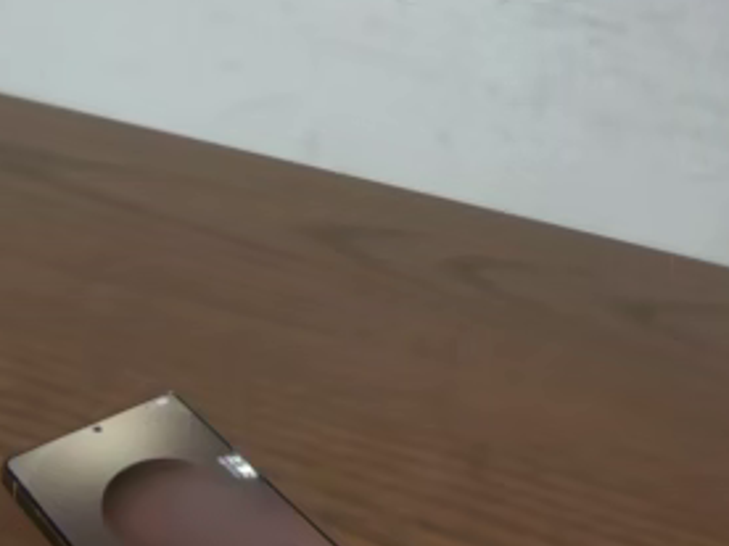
The camera is separated from the spot at pixel [297, 72] by 587 mm.
The spot at pixel [418, 307] lies at a distance from the spot at pixel [619, 241] of about 220 mm.
Seen from the camera, the spot at pixel [418, 307] lies at a depth of 483 mm.
In this image, the depth of the spot at pixel [437, 491] is roughly 357 mm.
Comparing the spot at pixel [534, 447] with the spot at pixel [619, 241], the nearer to the camera is the spot at pixel [534, 447].
A string stretched from the spot at pixel [297, 72] to the spot at pixel [534, 447] would measure 313 mm.
In the real scene, the spot at pixel [228, 241] and the spot at pixel [437, 491] are separated by 210 mm, point to point.
The spot at pixel [109, 331] has a depth from the camera of 399 mm.
